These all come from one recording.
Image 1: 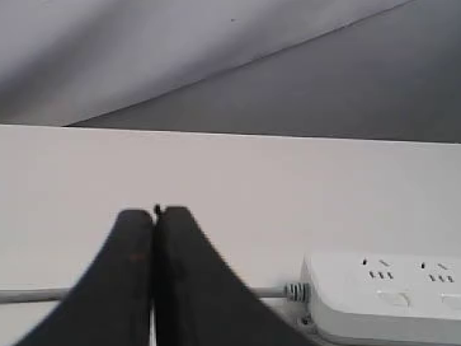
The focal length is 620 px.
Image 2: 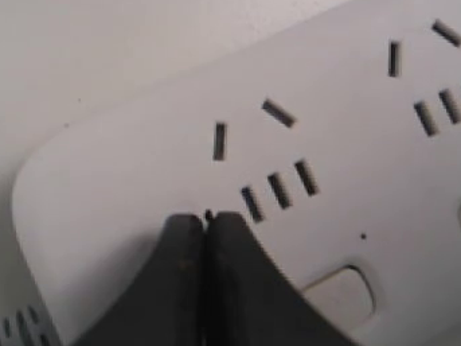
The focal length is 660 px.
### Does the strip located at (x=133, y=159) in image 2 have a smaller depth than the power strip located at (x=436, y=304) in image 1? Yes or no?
yes

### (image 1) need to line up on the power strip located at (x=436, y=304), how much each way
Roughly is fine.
right: 19 centimetres, down: 19 centimetres

